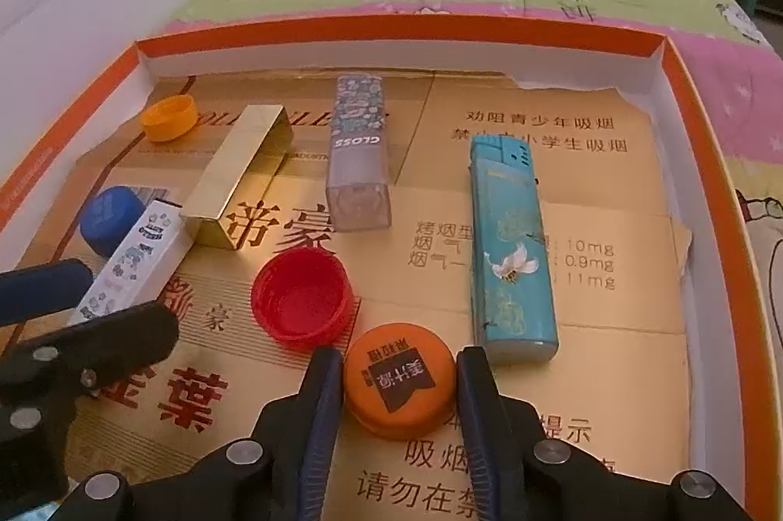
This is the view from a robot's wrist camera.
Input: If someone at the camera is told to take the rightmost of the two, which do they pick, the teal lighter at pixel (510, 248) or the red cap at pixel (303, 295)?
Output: the teal lighter
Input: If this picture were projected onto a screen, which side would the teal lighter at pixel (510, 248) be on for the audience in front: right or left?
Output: right
